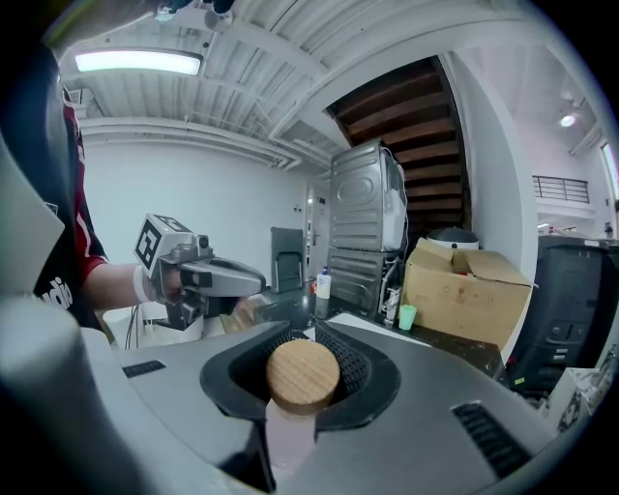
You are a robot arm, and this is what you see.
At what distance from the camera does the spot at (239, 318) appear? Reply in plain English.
6.0 ft or so.

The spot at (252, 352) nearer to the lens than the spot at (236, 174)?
Yes.

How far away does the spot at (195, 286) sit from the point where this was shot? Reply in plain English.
The depth is 0.5 ft.

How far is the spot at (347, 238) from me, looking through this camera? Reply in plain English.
Looks like 3.8 ft.

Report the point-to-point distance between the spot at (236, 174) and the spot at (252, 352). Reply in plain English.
Roughly 8.3 ft.

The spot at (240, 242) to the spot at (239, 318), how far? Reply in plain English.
I'd say 3.7 ft.

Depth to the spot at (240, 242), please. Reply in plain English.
Somewhere near 7.0 ft.

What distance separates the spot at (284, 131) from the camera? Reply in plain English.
Around 5.4 ft.

